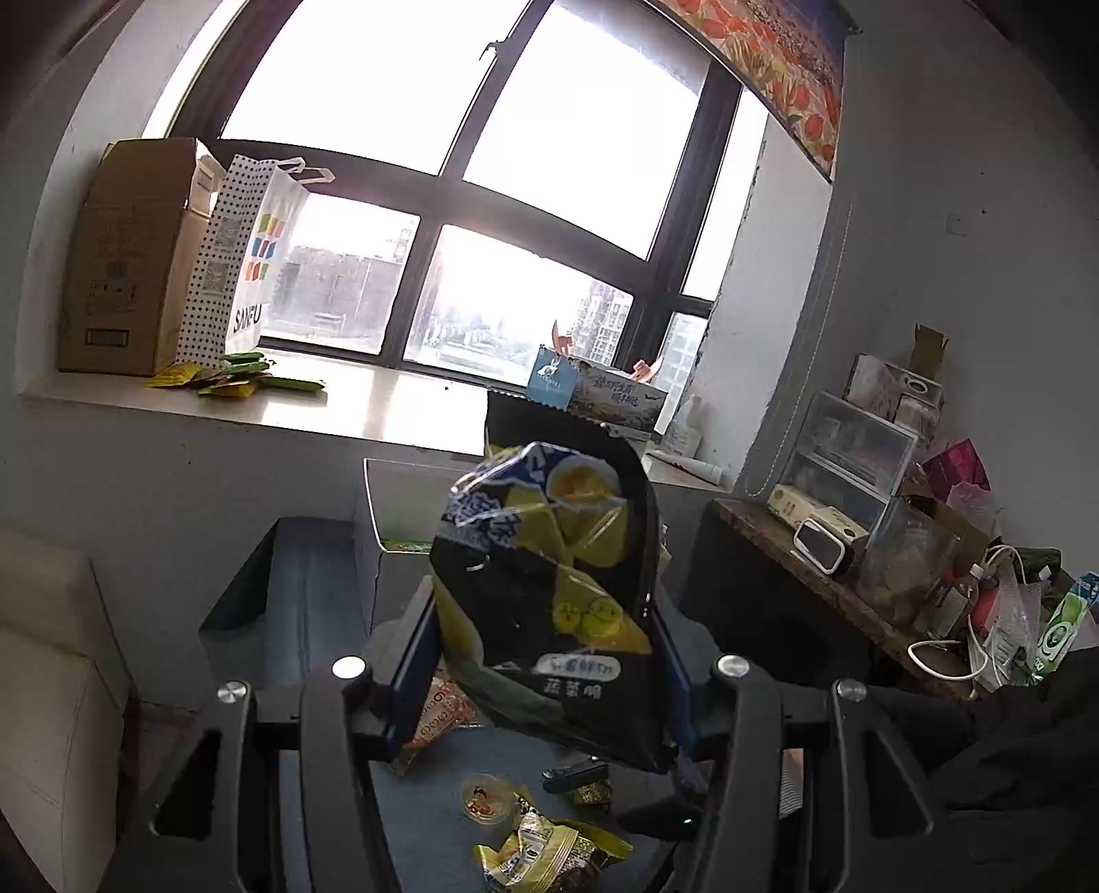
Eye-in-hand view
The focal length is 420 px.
How much is the width of the black chip bag near 543,544?
0.048 m.
What's the distance to the black chip bag near 543,544 from the camera position?
0.094 m.
